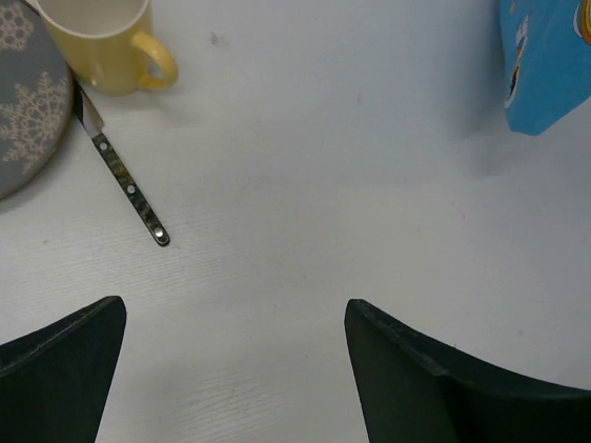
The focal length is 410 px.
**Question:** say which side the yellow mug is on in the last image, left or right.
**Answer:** left

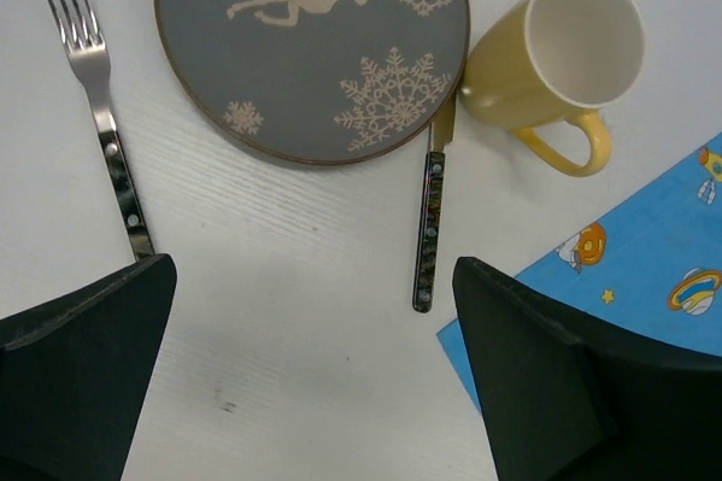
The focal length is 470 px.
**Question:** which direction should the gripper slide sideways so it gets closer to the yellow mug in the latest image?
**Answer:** right

